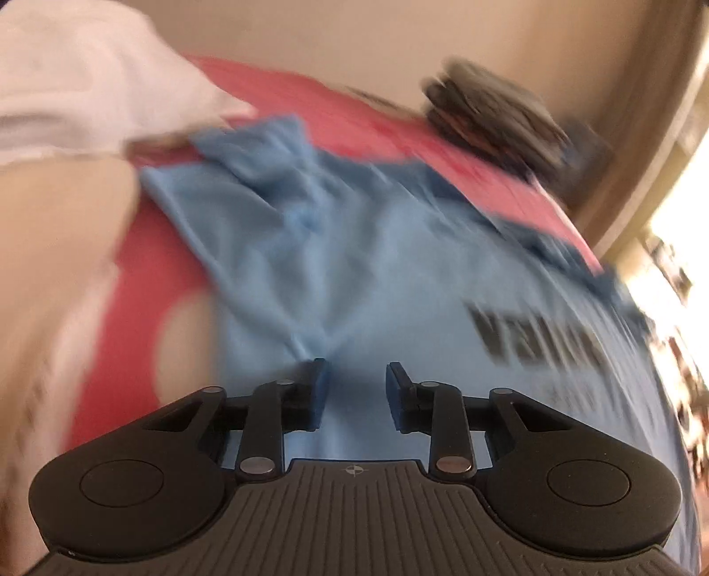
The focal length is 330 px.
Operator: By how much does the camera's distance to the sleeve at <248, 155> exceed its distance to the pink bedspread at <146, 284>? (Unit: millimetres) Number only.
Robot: 81
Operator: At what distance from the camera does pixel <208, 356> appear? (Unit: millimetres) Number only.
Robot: 151
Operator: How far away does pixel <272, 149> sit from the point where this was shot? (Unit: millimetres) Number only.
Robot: 249
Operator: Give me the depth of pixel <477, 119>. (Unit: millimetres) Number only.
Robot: 505
